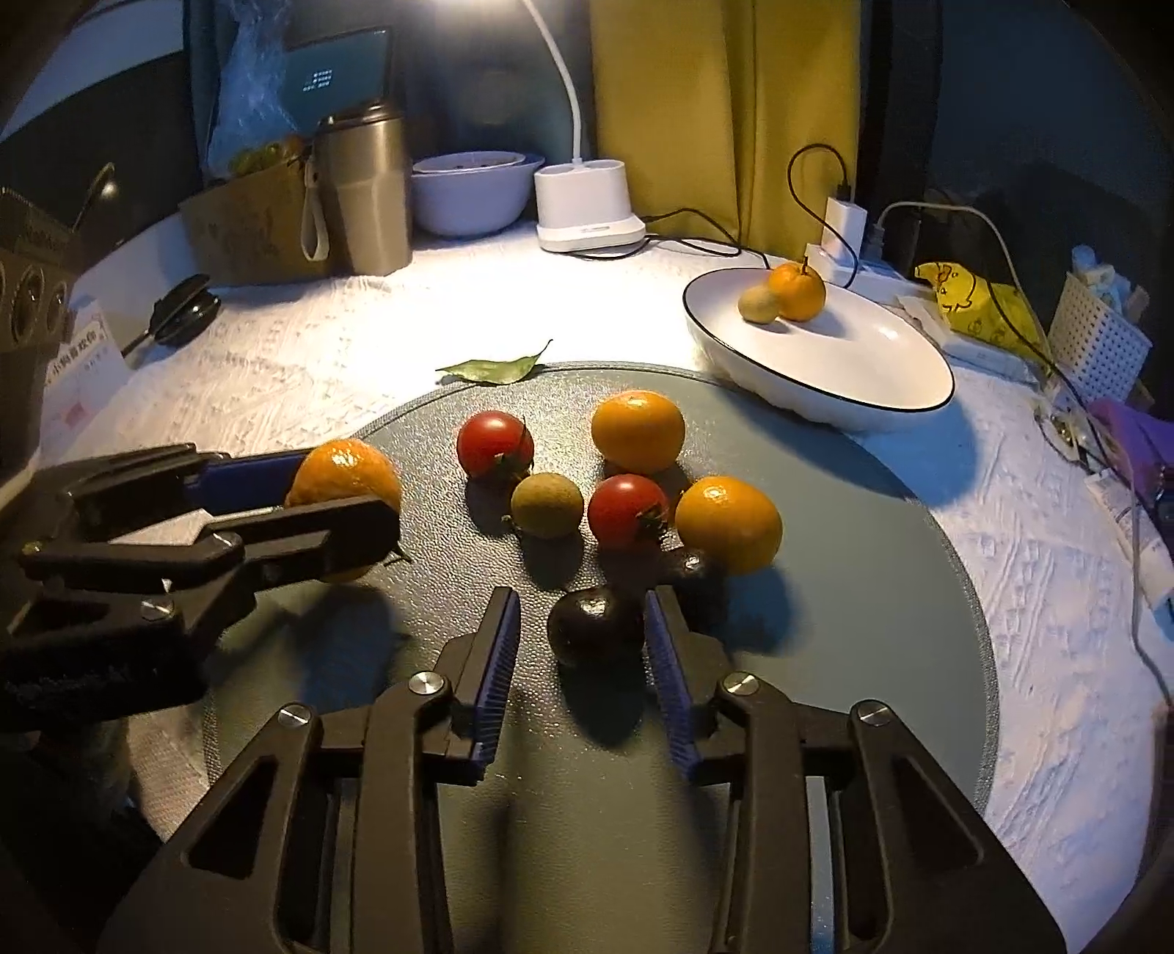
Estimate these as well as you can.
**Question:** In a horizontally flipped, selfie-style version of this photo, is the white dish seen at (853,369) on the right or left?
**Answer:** left

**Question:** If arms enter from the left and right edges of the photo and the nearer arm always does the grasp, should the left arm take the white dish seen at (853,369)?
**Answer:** no

